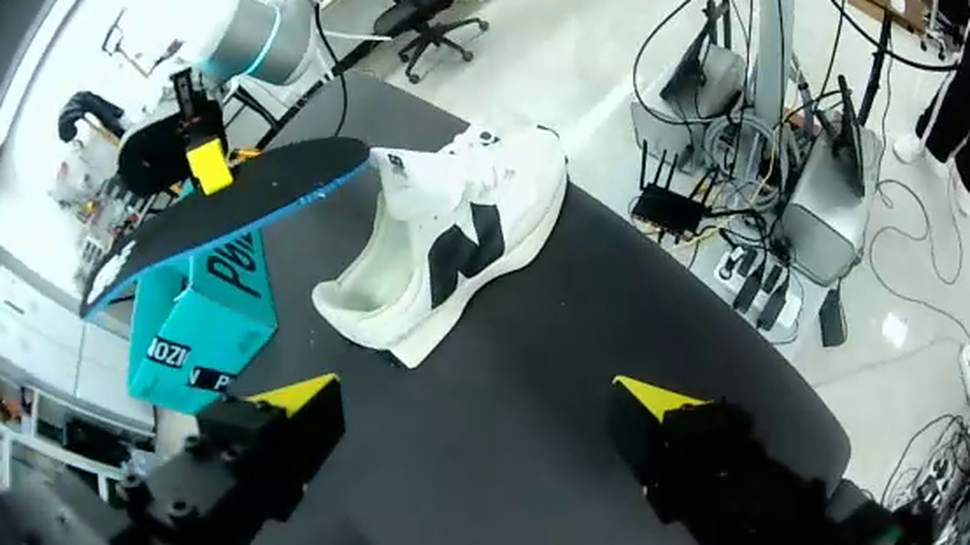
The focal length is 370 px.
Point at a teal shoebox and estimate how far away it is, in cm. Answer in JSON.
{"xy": [206, 316], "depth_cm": 39.8}
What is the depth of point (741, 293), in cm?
74.5
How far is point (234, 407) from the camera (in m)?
0.069
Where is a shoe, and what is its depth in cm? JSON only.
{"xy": [467, 211], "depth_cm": 32.2}
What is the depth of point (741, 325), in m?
0.244
